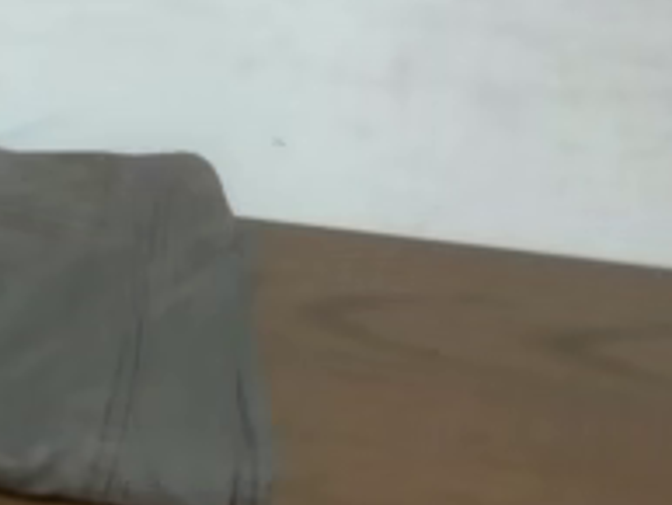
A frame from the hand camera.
- direct distance the surface at x=593, y=92–the surface at x=339, y=384 (meters): 0.217
- the surface at x=339, y=384 distance from viewpoint (meters): 0.479
- viewer distance to the surface at x=241, y=363 (meters): 0.429
- lens-to-surface at x=593, y=92 distance (meters): 0.601
- nearest pick (the surface at x=489, y=374, the surface at x=513, y=217): surface at x=489, y=374
- camera-to-surface at x=572, y=22 distance (meters): 0.584
- depth of the surface at x=659, y=161 (meters): 0.619
